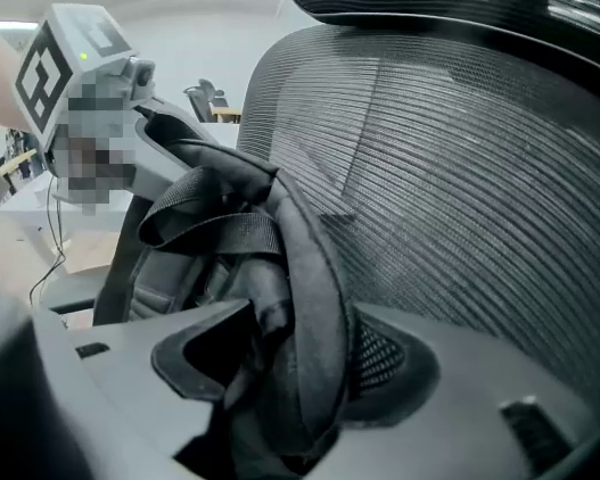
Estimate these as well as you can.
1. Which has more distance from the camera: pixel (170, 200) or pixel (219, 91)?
I think pixel (219, 91).
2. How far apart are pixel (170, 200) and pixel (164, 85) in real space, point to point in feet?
Somewhere around 12.5 feet.
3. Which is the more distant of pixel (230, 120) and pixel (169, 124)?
Probably pixel (230, 120).
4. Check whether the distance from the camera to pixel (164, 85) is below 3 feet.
No
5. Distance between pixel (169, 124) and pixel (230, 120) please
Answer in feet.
Looks like 8.0 feet.
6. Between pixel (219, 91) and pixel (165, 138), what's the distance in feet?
The distance is about 11.2 feet.
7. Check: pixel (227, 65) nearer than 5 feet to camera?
No
